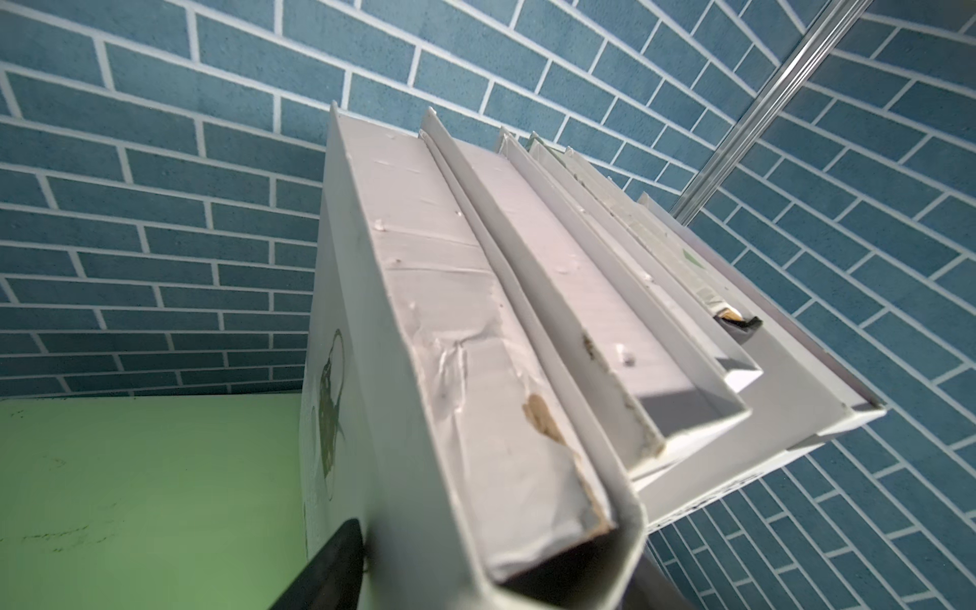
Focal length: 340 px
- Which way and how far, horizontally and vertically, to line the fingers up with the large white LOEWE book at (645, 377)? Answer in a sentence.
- That's 1.8 inches right and 1.4 inches up.
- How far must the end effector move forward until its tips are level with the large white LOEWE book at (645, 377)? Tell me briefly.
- 0.6 inches or so.
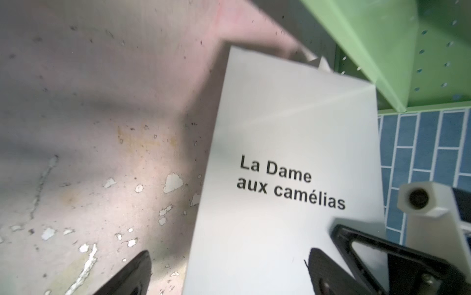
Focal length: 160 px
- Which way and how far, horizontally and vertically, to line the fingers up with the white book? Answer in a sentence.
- That's 2.5 inches right and 0.1 inches up.
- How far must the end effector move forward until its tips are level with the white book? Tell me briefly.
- 3.0 inches or so.
